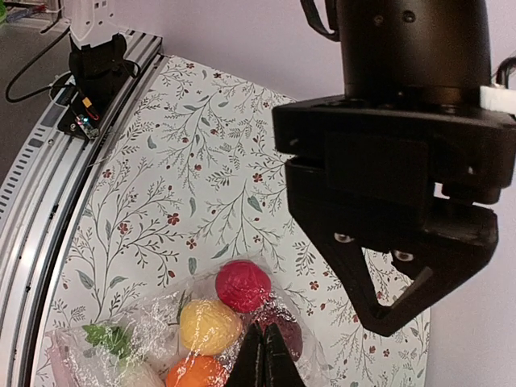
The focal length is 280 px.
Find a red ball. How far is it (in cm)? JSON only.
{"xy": [243, 285], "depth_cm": 33.1}
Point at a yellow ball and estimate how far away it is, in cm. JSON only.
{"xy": [210, 326], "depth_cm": 28.8}
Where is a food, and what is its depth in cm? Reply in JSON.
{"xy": [201, 371], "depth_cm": 27.3}
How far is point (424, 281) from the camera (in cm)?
7.2
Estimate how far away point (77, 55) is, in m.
0.299
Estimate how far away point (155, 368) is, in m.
0.292
